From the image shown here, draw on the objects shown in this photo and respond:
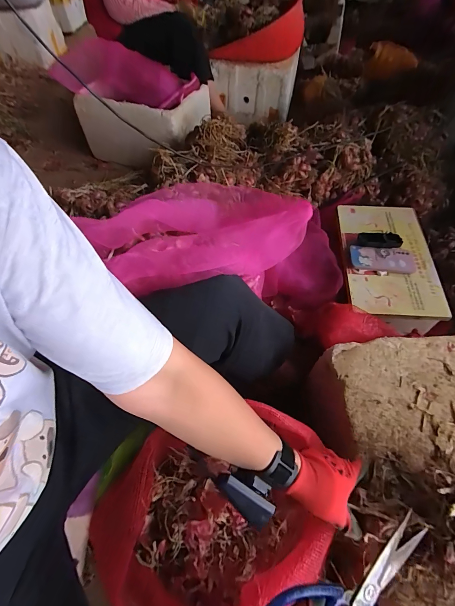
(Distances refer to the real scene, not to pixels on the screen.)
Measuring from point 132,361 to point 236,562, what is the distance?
1.179 ft

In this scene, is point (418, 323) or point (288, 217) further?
point (418, 323)

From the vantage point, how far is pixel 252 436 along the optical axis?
33.7cm

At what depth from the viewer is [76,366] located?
0.259 m

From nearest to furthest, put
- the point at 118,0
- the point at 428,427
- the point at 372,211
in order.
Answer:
the point at 428,427 < the point at 372,211 < the point at 118,0

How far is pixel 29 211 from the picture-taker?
7.72 inches

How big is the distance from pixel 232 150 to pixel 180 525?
42.03 inches

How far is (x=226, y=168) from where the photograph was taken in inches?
39.44

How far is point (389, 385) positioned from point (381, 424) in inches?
2.77

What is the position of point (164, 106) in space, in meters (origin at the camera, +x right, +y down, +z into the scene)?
(-0.240, -0.754, 1.185)

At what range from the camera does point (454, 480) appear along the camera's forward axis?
1.214ft

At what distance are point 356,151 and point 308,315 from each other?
57.4cm

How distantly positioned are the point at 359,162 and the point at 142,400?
1026mm

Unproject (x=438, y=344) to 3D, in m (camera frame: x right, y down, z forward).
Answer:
(0.392, 0.076, 0.574)

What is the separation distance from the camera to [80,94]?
1.223m

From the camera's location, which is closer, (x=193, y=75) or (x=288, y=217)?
(x=288, y=217)

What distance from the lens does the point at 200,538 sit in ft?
1.435

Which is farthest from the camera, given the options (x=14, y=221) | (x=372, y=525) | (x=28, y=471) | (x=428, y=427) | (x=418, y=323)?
(x=418, y=323)

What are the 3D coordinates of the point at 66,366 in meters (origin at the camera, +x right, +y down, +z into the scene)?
(-0.139, 0.055, 0.265)

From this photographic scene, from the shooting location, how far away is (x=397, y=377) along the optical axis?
0.544 m

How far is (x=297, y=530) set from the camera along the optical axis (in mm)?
428

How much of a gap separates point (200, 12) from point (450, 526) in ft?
6.078

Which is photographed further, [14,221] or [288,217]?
[288,217]
